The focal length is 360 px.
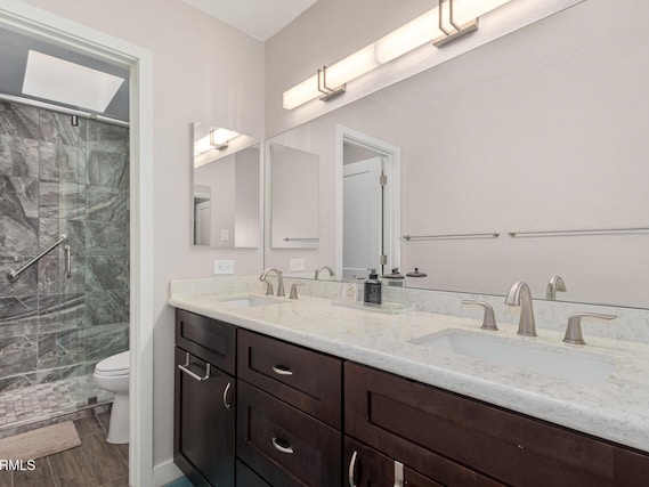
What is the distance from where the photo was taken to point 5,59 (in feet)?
7.30

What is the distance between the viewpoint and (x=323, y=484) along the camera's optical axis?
97cm

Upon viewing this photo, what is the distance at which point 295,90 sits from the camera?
6.53 ft

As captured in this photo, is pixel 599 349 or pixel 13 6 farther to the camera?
pixel 13 6

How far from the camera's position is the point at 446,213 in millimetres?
1383

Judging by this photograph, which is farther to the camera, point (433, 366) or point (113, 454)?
point (113, 454)

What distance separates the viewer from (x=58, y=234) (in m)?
3.00

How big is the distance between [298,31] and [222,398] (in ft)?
6.36

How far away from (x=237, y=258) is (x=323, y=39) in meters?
1.29

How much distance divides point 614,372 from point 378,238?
987mm

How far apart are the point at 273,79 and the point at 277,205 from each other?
78 cm

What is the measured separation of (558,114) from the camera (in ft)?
3.64

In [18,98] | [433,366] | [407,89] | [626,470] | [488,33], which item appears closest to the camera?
[626,470]

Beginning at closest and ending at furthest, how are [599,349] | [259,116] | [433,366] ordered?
[433,366] < [599,349] < [259,116]

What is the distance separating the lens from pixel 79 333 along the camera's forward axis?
308 cm

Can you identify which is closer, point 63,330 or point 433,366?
point 433,366

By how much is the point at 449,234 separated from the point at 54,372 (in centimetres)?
336

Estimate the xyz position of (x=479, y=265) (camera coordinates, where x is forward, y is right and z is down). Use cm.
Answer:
(129, 56, 8)

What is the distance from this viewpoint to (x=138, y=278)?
170cm

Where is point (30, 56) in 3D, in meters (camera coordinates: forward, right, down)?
(2.20, -1.84, -1.17)

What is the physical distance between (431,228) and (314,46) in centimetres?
124

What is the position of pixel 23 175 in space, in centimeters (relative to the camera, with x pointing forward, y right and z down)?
(283, -242, -55)

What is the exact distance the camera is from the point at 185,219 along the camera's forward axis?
1855 mm
